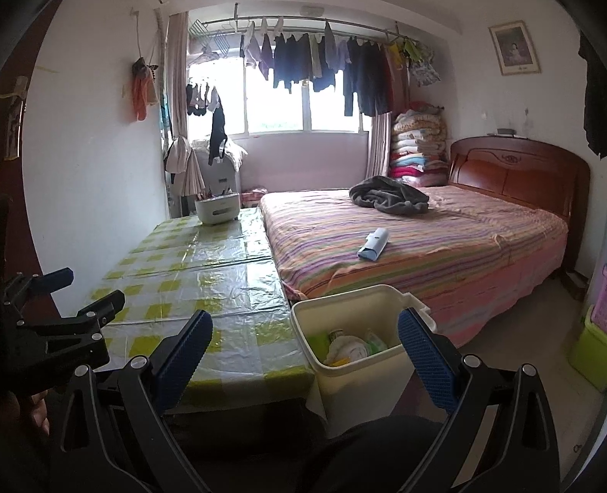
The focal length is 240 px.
The z-distance from the camera to the spot at x=211, y=291 is 19 in.
The difference in camera distance, the spot at x=294, y=254 minus the spot at x=168, y=387, is 24 in.
Seen from the camera, the spot at x=256, y=115 lies at a depth of 101 in.
